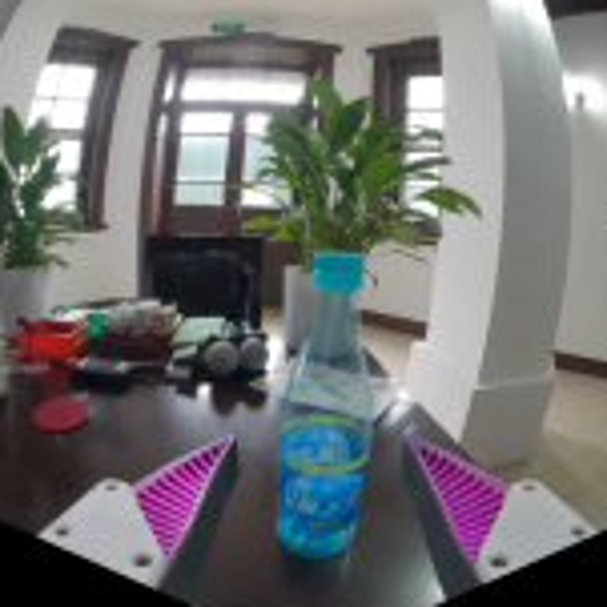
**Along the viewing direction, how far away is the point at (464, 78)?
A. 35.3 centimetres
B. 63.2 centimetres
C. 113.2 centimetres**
C. 113.2 centimetres

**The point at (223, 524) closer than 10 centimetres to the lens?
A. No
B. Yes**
A. No

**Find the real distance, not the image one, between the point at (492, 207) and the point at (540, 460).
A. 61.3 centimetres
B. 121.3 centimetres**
B. 121.3 centimetres

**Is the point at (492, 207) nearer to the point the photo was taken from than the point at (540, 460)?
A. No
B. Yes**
B. Yes

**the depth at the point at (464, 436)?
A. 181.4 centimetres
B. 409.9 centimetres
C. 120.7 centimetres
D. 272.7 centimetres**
C. 120.7 centimetres

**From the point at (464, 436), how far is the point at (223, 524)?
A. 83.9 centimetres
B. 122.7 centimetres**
B. 122.7 centimetres

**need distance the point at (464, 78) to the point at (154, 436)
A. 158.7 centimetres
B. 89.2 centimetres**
A. 158.7 centimetres

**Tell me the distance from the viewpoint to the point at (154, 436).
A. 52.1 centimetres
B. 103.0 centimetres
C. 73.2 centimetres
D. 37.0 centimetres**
D. 37.0 centimetres

